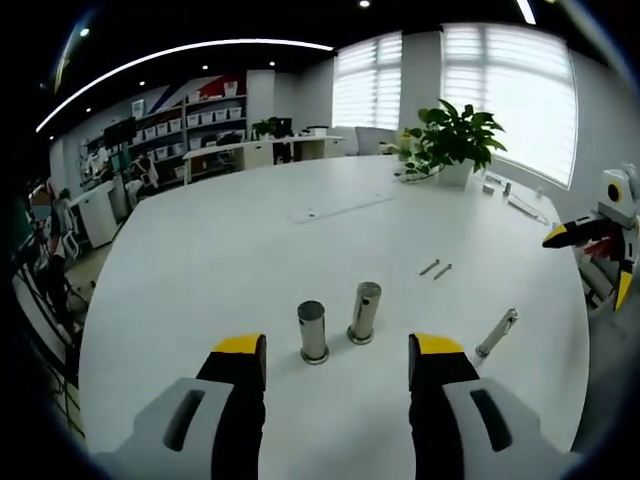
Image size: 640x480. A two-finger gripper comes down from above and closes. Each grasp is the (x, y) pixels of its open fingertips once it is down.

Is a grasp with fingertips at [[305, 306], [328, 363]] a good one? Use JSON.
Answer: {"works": true}

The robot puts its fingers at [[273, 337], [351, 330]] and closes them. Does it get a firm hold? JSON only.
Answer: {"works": true}

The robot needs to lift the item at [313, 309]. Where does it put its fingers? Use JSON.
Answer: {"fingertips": [[289, 335], [334, 328]]}

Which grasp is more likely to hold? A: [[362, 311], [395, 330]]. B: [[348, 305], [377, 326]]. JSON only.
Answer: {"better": "B", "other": "finger_hits_object"}

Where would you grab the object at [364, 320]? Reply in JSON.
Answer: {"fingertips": [[341, 328], [384, 299]]}

